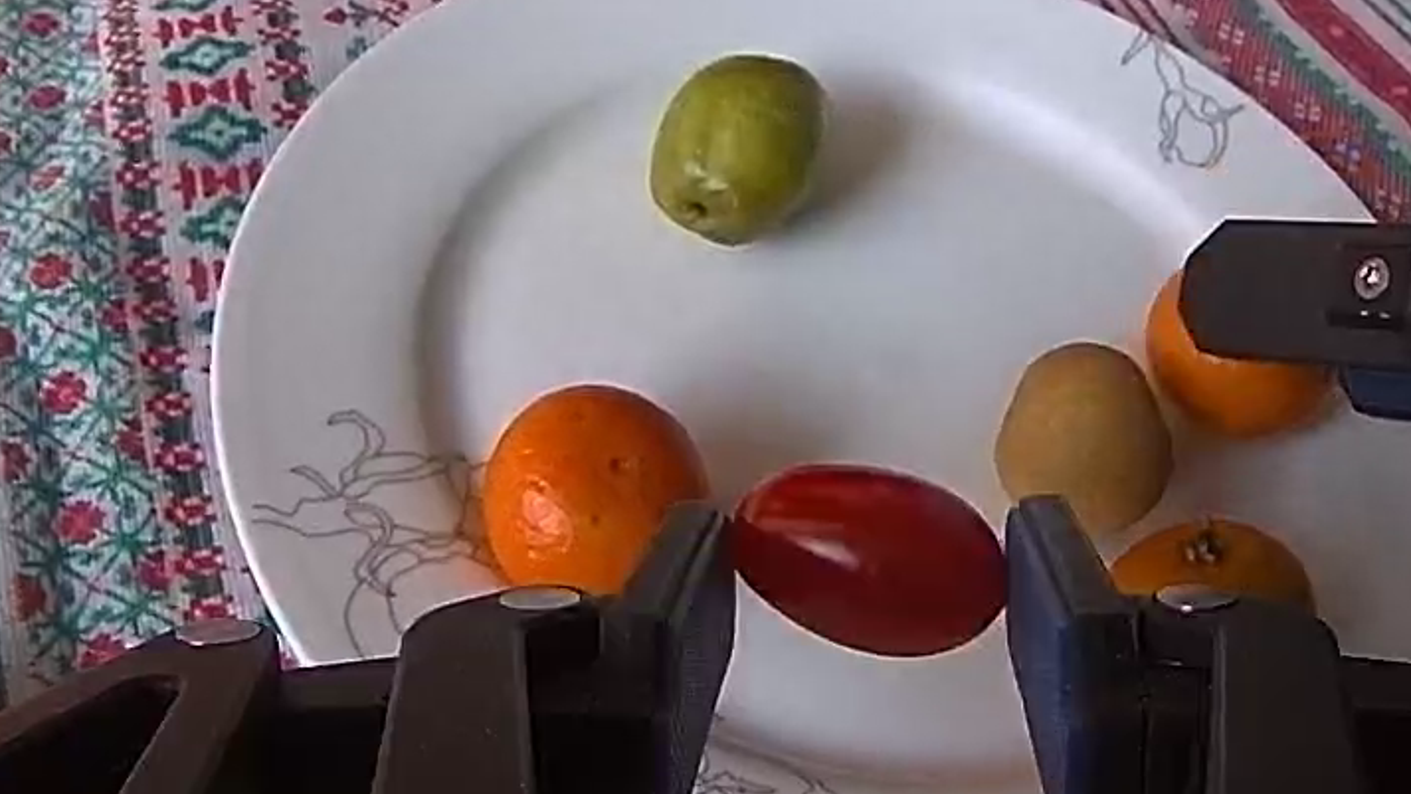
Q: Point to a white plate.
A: (404, 240)
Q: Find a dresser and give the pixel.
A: not visible
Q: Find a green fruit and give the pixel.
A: (737, 149)
